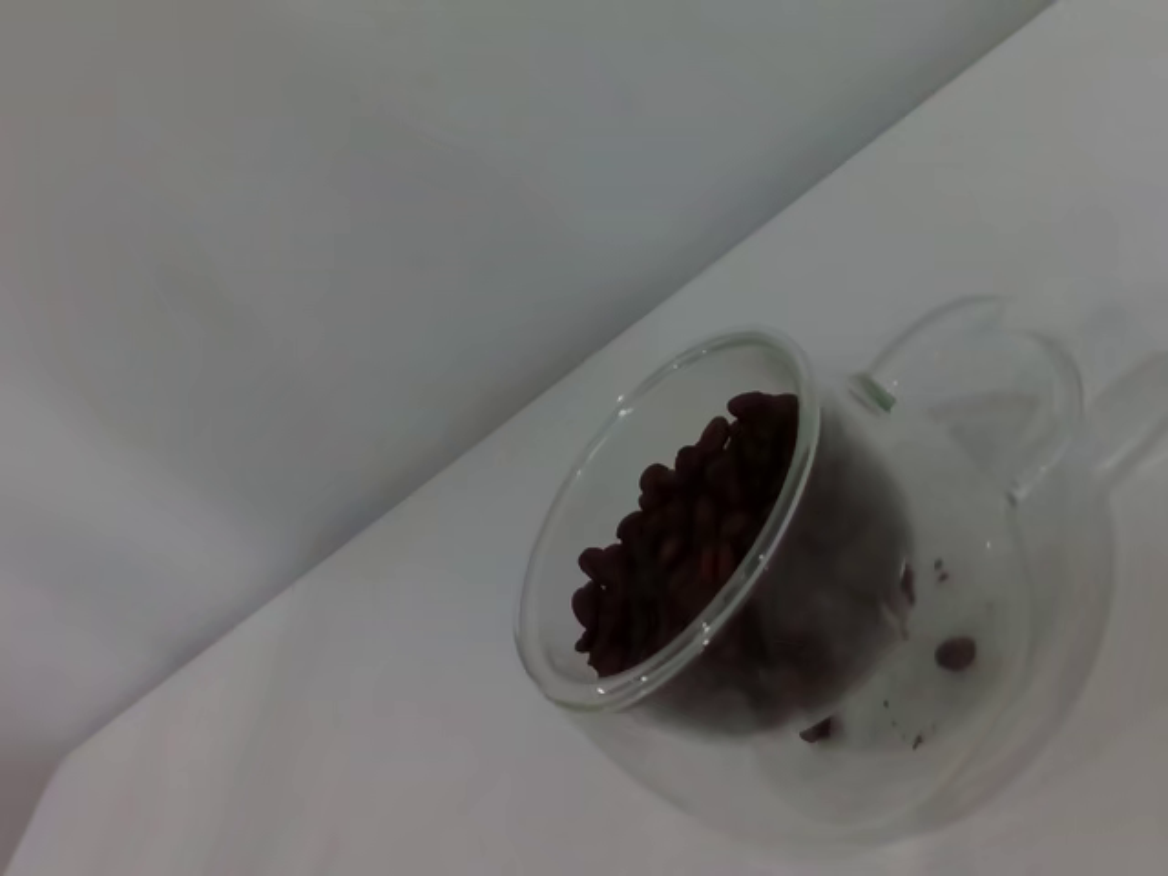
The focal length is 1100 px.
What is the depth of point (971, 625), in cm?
22.8
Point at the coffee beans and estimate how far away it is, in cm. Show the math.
Pixel: (685, 521)
Edge pixels: (587, 655), (783, 396)
Apparent size = sqrt((783 - 587)^2 + (655 - 396)^2) = 325 px
Physical size: about 6.7 cm
Depth = focal length * physical size / apparent size = 1100 * 6.7 / 325 = 22.7 cm
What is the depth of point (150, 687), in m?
0.73
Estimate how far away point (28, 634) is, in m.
0.69
